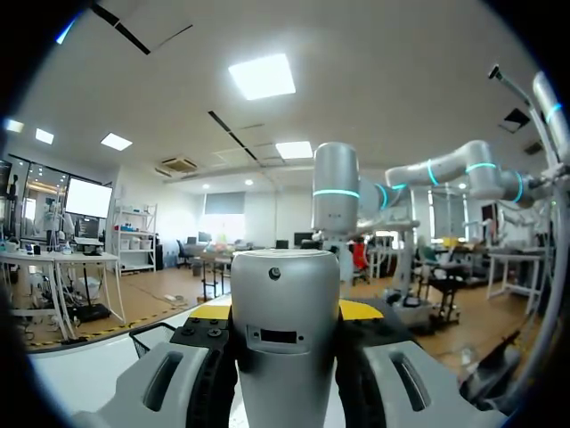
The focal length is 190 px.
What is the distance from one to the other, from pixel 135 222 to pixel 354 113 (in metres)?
5.296

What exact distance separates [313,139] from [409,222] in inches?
79.96

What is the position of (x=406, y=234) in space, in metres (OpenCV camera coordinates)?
(1.386, 0.160, 1.925)

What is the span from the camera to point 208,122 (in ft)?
7.616

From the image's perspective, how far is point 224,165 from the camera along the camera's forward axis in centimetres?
405.1

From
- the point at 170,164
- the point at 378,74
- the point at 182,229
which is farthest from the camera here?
the point at 182,229

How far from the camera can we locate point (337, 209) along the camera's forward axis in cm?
34.9

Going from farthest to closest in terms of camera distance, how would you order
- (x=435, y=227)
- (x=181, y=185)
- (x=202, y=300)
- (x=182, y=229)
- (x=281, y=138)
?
(x=182, y=229), (x=181, y=185), (x=435, y=227), (x=281, y=138), (x=202, y=300)

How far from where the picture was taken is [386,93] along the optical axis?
5.325 feet

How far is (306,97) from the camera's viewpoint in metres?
1.922

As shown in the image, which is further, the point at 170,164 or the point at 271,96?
the point at 170,164

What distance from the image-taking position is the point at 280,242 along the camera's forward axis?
509.5 cm

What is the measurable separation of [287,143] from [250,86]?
1.501m

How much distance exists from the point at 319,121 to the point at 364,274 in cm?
376.0

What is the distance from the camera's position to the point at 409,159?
3184mm

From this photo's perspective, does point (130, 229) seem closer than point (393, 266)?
Yes

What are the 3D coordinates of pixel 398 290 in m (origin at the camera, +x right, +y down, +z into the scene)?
(1.370, 0.875, 1.971)

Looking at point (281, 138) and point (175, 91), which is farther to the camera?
point (281, 138)

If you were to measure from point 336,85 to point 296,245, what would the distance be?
411.0 cm

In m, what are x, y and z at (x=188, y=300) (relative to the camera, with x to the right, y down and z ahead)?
(-1.577, 1.242, 2.460)

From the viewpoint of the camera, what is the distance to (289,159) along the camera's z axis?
375.8 cm

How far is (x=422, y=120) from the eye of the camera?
1.939 m

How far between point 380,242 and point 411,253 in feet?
10.426
